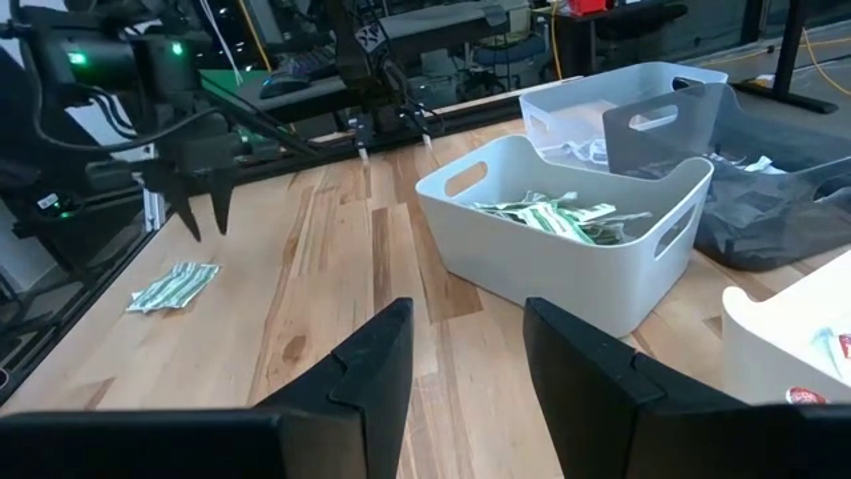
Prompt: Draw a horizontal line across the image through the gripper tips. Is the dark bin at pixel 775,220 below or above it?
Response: The dark bin at pixel 775,220 appears above the gripper tips in the image.

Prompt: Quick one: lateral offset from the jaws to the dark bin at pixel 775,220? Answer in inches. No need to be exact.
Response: Just about 9 in to the right.

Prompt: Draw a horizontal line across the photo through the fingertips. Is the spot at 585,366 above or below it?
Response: In the photo, the spot at 585,366 is below the fingertips.

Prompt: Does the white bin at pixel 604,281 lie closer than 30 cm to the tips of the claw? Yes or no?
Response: yes

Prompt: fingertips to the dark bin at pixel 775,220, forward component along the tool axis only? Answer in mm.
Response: About 201 mm, forward only.

